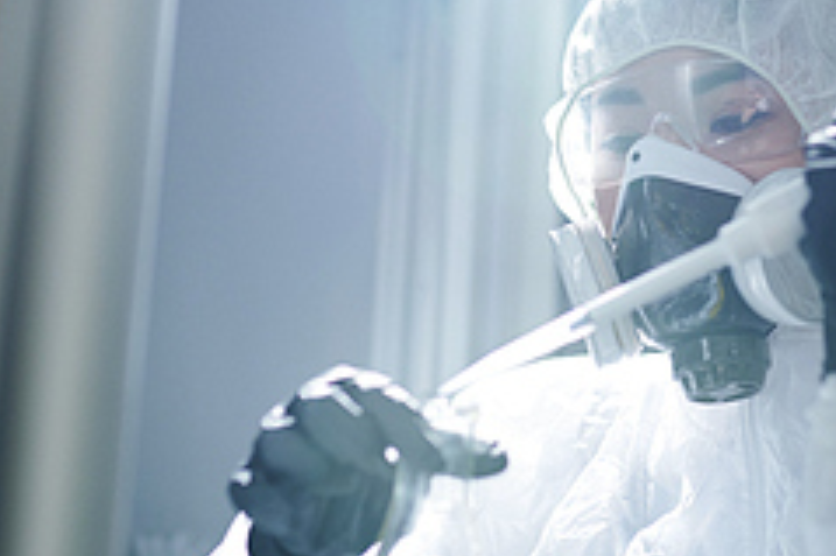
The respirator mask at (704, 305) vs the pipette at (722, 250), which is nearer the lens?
the pipette

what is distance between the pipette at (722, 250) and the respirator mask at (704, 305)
0.143 meters

